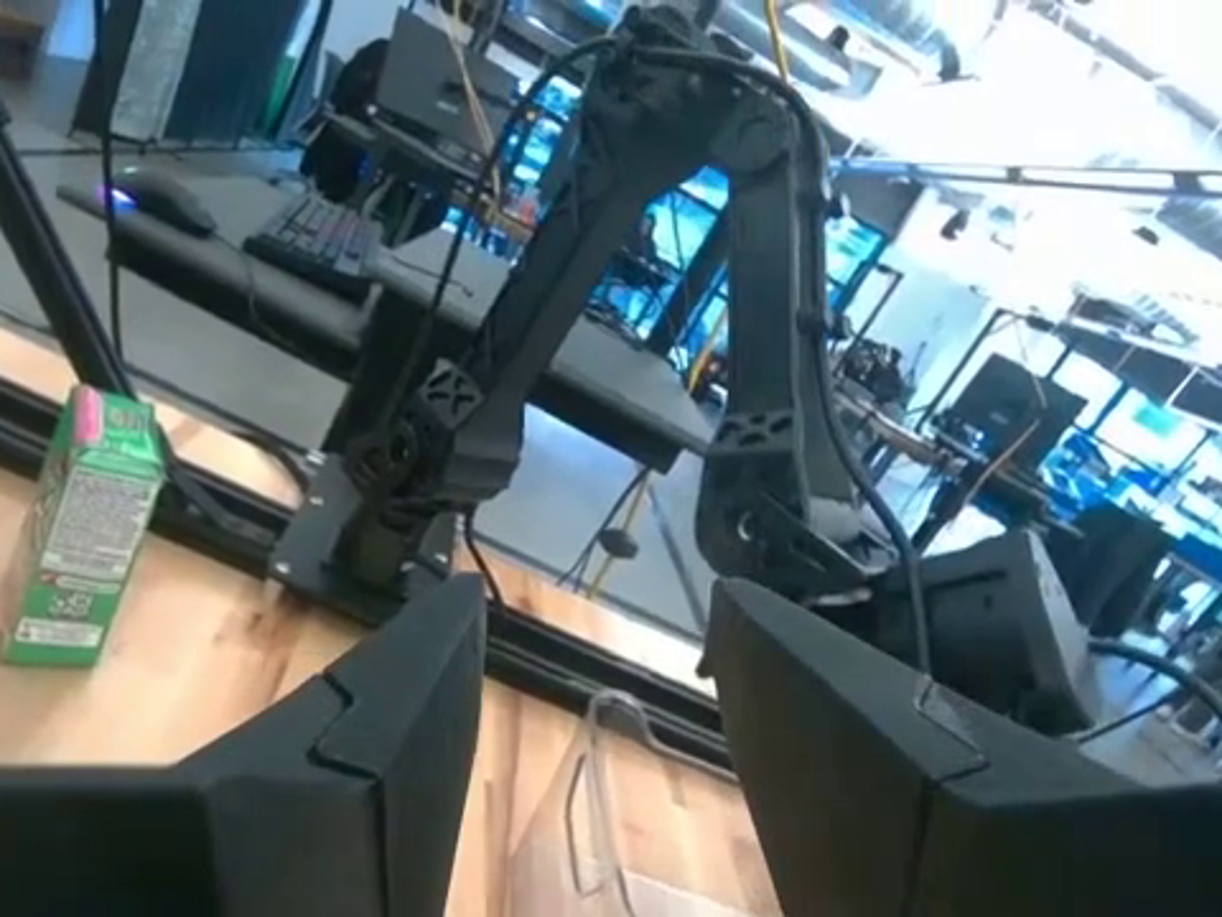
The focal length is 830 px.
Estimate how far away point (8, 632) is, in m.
0.396
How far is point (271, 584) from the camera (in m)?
0.554
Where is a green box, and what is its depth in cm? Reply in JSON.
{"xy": [100, 482], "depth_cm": 36.8}
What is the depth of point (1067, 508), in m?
4.364
